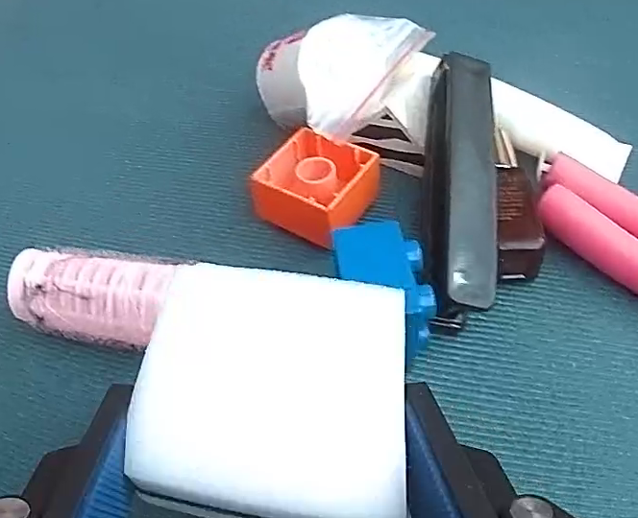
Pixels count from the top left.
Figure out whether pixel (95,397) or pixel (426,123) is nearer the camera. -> Pixel (95,397).
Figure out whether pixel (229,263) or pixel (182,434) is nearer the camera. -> Pixel (182,434).
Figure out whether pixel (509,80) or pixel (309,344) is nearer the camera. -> Pixel (309,344).
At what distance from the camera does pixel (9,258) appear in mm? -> 208mm.
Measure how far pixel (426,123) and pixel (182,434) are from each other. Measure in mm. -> 149mm.
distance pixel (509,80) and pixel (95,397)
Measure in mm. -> 216mm.
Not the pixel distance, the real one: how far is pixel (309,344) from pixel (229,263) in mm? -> 92mm.
